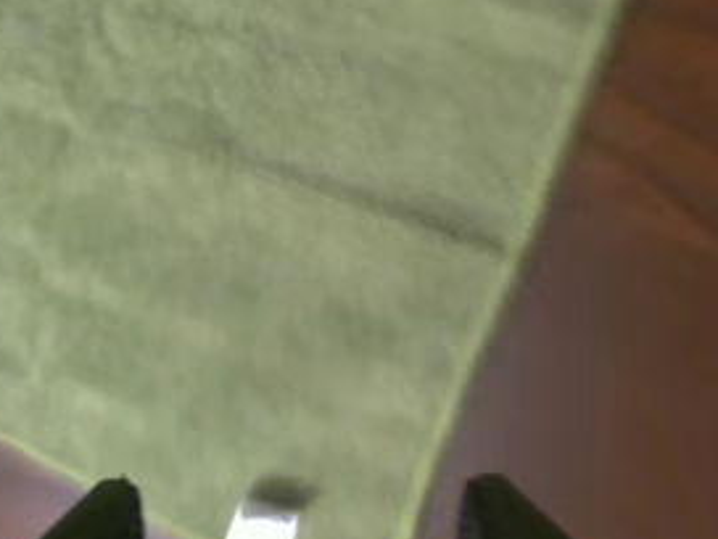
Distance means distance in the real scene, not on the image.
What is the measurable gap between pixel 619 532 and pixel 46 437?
0.677ft

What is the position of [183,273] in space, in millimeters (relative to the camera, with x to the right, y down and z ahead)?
(-59, 1, 285)

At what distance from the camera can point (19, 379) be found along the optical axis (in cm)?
32.0

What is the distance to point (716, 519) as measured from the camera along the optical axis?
10.21 inches

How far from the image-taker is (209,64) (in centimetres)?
26.1

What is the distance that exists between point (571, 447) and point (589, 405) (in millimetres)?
15

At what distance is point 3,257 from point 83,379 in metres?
0.05

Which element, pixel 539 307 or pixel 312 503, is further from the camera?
pixel 312 503

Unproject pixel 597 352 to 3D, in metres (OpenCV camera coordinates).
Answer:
(0.068, 0.024, 0.254)

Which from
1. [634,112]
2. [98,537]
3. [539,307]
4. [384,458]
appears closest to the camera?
[98,537]

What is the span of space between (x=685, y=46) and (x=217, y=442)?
0.638ft

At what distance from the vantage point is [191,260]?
283 millimetres

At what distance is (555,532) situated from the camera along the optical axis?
8.1cm

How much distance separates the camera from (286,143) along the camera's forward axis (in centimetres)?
26.1

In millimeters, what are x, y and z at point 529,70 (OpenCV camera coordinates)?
(46, -55, 236)

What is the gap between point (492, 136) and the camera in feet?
0.80

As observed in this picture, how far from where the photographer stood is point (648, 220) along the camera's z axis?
23.9 cm

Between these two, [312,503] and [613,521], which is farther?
[312,503]

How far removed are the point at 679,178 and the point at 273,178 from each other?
0.12 metres

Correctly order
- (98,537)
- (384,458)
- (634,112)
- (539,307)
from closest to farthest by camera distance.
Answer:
(98,537) → (634,112) → (539,307) → (384,458)

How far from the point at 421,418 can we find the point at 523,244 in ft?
0.22

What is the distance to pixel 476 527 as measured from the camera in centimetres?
9.1

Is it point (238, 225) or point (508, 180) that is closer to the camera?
point (508, 180)
